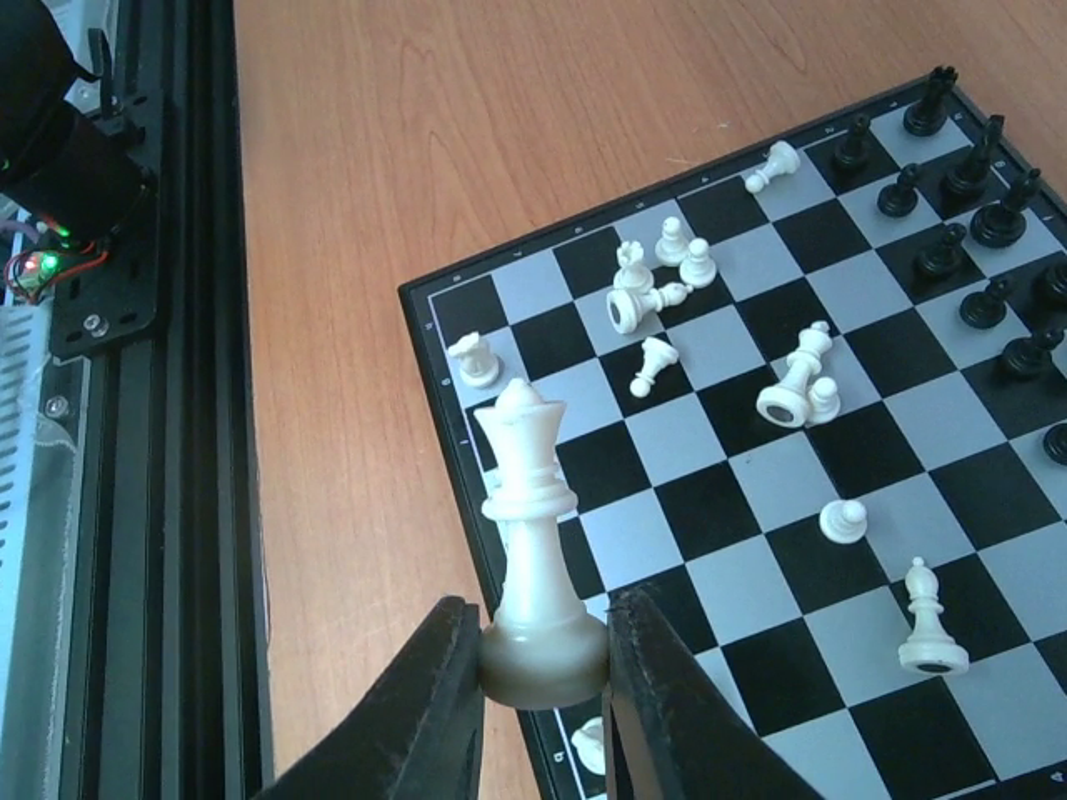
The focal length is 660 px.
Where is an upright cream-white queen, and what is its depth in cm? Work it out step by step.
Pixel: (537, 534)
Opposite edges: (538, 392), (544, 708)
Size in the image = √((544 - 538)² + (708 - 392)²) = 316 px
True size ≈ 4.0 cm
Depth = focal length × true size / size in the image = 660 × 4.0 / 316 = 8.4 cm
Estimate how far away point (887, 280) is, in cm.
27.4
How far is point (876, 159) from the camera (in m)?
0.298
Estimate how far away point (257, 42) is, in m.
0.450
